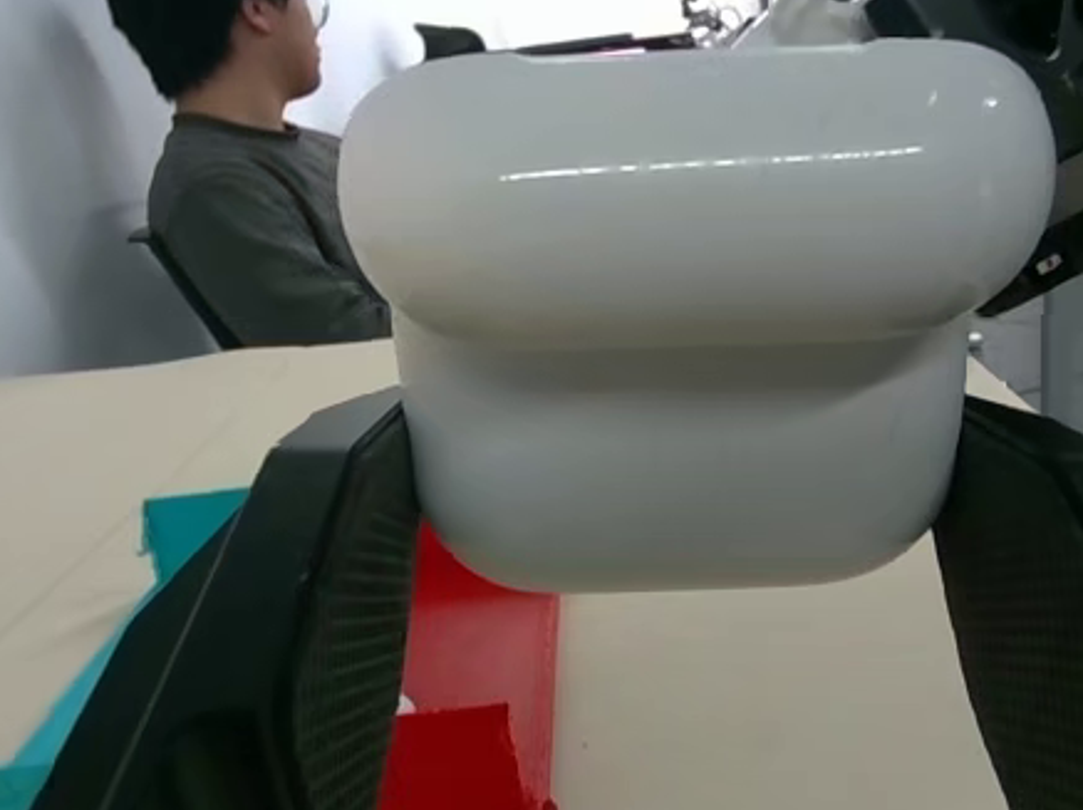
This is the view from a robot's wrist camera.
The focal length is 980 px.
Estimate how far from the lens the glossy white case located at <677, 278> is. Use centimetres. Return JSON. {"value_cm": 7.3}
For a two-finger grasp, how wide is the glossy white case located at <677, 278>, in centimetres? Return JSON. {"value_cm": 4.8}
